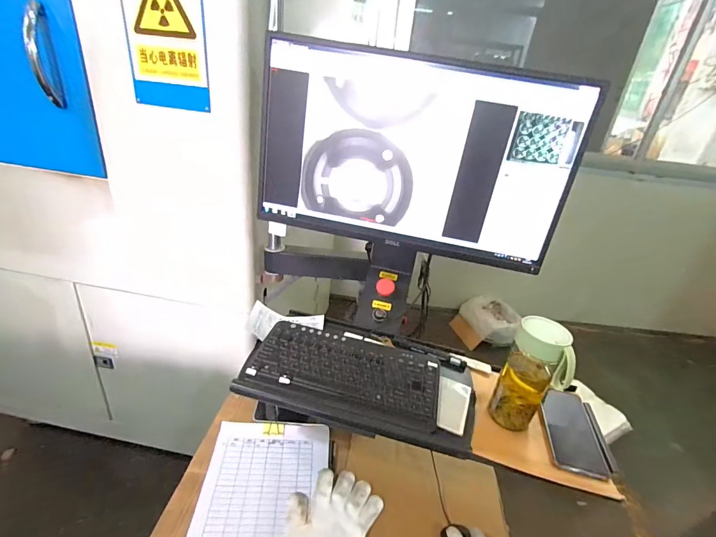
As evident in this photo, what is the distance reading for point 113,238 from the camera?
93.0 centimetres

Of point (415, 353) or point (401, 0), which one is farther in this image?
point (401, 0)

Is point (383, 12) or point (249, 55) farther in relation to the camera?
point (383, 12)

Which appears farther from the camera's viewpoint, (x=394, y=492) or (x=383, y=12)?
(x=383, y=12)

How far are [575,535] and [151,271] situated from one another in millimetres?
1602

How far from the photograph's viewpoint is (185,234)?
101.1 cm

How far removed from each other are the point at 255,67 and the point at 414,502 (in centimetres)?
84.3

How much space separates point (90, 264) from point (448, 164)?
93.1cm

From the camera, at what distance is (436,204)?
2.178ft

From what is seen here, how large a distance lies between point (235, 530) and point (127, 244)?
72.8 cm

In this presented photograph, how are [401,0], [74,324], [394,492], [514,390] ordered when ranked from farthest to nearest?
[401,0], [74,324], [394,492], [514,390]

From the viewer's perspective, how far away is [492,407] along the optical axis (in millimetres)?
595

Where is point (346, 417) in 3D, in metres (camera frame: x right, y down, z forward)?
(-0.018, 0.226, 0.559)

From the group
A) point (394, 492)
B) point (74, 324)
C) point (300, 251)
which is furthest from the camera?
point (74, 324)

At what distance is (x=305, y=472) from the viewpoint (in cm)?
66.2

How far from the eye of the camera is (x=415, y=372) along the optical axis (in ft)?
2.07

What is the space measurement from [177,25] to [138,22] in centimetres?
7.7

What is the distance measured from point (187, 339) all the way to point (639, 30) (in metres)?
2.30

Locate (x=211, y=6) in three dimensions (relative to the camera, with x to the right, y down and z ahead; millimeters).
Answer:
(-255, -457, 641)

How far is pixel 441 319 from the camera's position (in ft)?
7.10

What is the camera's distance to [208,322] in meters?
1.17

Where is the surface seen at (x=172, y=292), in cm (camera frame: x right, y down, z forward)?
(-55.1, 7.1, 109.3)

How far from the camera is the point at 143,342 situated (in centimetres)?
112.8
